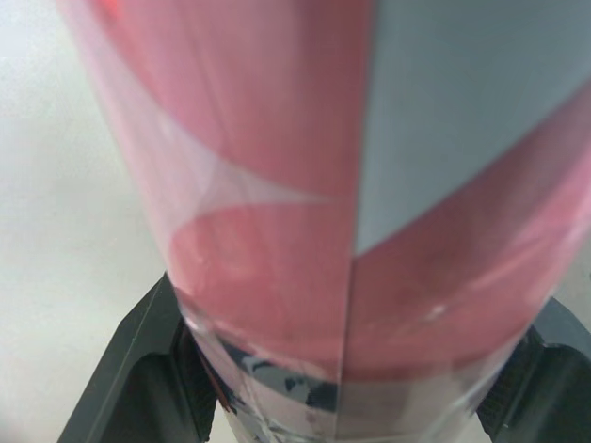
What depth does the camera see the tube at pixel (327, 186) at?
6.4cm

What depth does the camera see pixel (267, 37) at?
6.1cm

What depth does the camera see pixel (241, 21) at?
6.1cm

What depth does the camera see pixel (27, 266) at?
12.0cm

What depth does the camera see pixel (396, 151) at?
6.4cm

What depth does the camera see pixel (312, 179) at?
6.4cm

